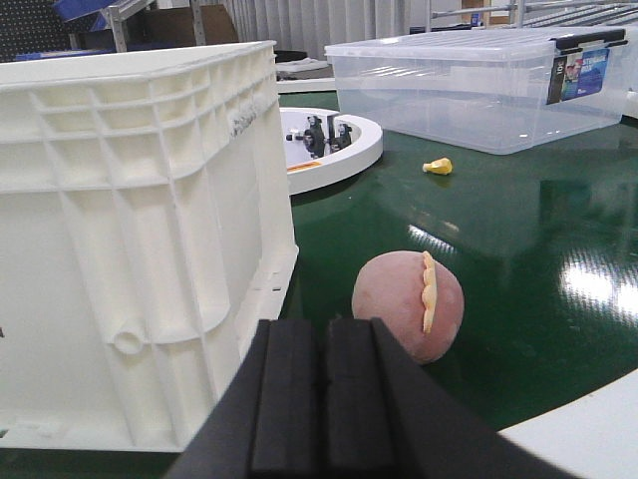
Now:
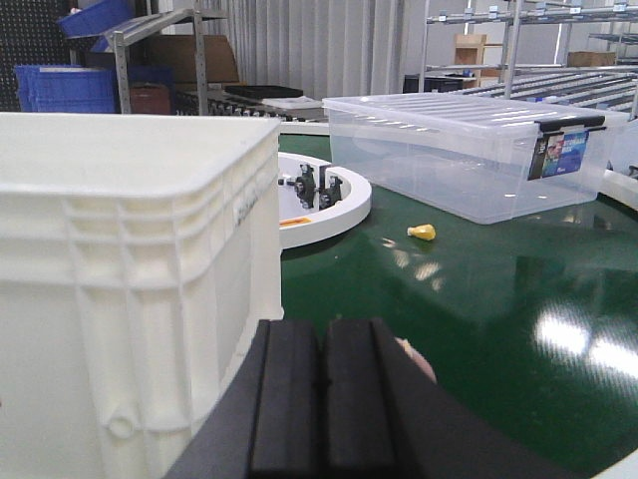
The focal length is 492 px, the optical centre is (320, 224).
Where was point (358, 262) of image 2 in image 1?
[372, 200]
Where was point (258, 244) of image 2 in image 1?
[263, 173]
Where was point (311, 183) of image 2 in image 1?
[320, 134]
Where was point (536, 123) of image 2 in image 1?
[552, 40]
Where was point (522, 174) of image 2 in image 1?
[541, 98]
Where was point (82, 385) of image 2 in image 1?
[82, 305]
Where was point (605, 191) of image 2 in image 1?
[629, 112]
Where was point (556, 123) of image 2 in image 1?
[574, 39]
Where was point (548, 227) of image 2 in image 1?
[572, 151]
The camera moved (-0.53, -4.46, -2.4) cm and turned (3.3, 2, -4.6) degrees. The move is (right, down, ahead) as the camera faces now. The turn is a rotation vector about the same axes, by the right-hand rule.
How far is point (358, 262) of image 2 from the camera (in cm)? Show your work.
Match in image 1: (372, 200)
Lens distortion: small
Corrected for the turn = (372, 200) rotated by (-3.3, -2, 4.6) degrees = (355, 232)
Shift in y = 232 - 262 = -30 px
Pixels from centre = 232 - 224 = 8 px
Depth = (focal length * move down - pixels from centre * move ahead) / shift = (492 * (-4.46) - 8 * (-2.4)) / (-30) = (-2194.32 - (-19.2)) / (-30) = -2175.12 / (-30) = 72.5 cm
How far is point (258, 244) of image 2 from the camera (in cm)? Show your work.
Match in image 1: (263, 173)
Lens distortion: small
Corrected for the turn = (263, 173) rotated by (-3.3, -2, 4.6) degrees = (249, 196)
Shift in y = 196 - 244 = -48 px
Pixels from centre = 196 - 224 = -28 px
Depth = (focal length * move down - pixels from centre * move ahead) / shift = (492 * (-4.46) - (-28) * (-2.4)) / (-48) = (-2194.32 - 67.2) / (-48) = -2261.52 / (-48) = 47.1 cm
